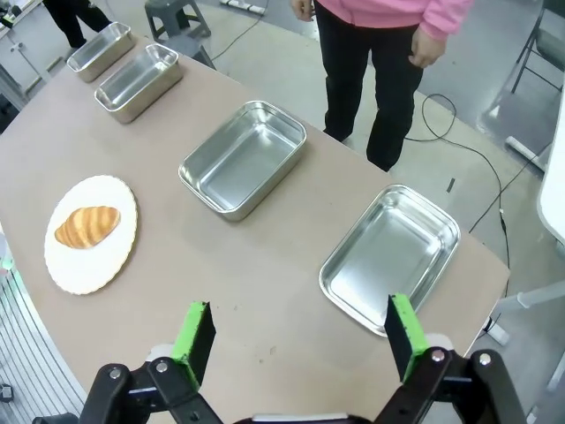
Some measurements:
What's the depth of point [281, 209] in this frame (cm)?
Looks like 48 centimeters.
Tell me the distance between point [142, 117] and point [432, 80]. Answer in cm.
I'd say 170 centimeters.
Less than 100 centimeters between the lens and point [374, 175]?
Yes
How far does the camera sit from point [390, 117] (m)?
The depth is 1.07 meters.
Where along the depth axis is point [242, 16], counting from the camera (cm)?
212 centimeters or so.
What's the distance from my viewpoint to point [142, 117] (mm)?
It's roughly 590 millimeters from the lens.
